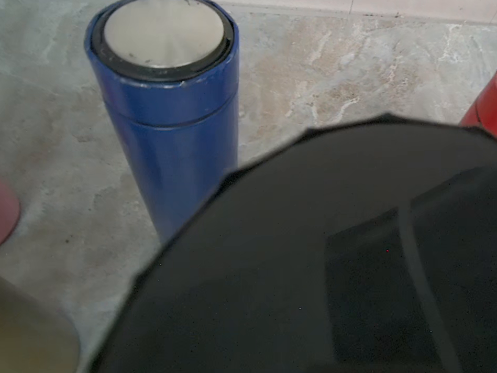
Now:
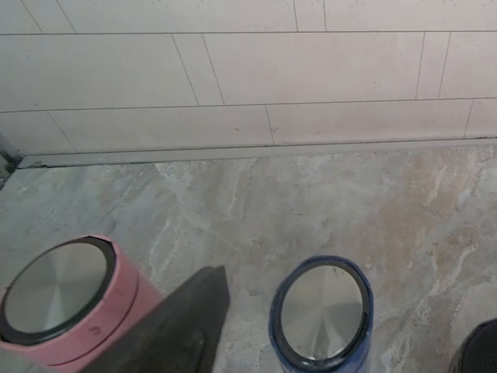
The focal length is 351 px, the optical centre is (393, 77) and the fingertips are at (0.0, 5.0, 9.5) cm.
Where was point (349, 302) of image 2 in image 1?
[208, 29]
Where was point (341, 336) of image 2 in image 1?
[191, 52]
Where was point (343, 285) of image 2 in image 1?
[198, 16]
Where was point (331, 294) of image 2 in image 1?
[181, 21]
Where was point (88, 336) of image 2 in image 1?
out of view
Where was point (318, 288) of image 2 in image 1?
[166, 15]
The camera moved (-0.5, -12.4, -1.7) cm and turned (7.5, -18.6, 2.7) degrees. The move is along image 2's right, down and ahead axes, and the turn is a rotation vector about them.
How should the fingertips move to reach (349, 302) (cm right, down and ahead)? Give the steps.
Match in image 1: (208, 29)
Lens distortion: small, but non-square pixels can throw off triangulation
Depth ≈ 21.3 cm
Right of the camera ≈ -2.6 cm
Down from the camera ≈ 12.7 cm
From the fingertips = (right, down, depth) − fingertips = (-2.6, 12.7, 21.3) − (0.0, 5.0, 9.5) = (-2.6, 7.7, 11.8) cm
Is that point where the fingertips would close? no
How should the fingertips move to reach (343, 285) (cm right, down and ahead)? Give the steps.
Match in image 1: (198, 16)
Lens distortion: small, but non-square pixels can throw off triangulation
Depth ≈ 22.0 cm
Right of the camera ≈ -3.1 cm
Down from the camera ≈ 12.2 cm
From the fingertips = (right, down, depth) − fingertips = (-3.1, 12.2, 22.0) − (0.0, 5.0, 9.5) = (-3.1, 7.2, 12.5) cm
Is that point where the fingertips would close? no
